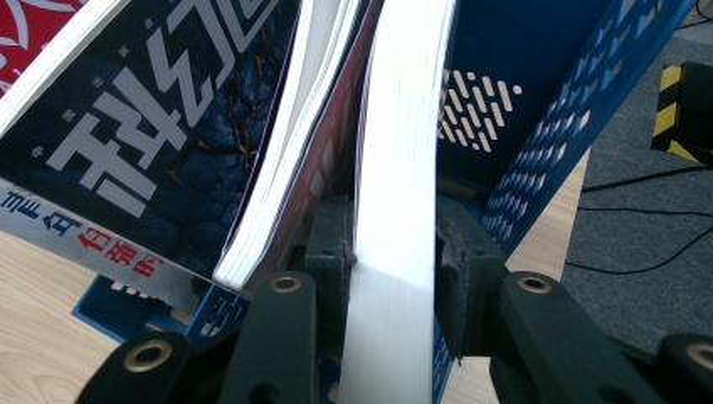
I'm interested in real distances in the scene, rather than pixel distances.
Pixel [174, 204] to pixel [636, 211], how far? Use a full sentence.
A straight line from pixel [174, 204] to pixel [636, 211] would be 115.5 cm long.
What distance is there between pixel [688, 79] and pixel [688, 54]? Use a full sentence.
The segment joining pixel [688, 79] and pixel [688, 54] has a length of 13.4 cm.
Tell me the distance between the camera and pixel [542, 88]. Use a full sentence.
The distance from the camera to pixel [542, 88] is 23.7 cm.
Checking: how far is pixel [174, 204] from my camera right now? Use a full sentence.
Pixel [174, 204] has a depth from the camera of 15.5 cm.
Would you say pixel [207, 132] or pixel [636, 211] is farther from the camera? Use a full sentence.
Ranking pixel [207, 132] and pixel [636, 211] by depth, the farther comes out as pixel [636, 211].
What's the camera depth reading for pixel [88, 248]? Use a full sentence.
The photo places pixel [88, 248] at a depth of 21.8 cm.
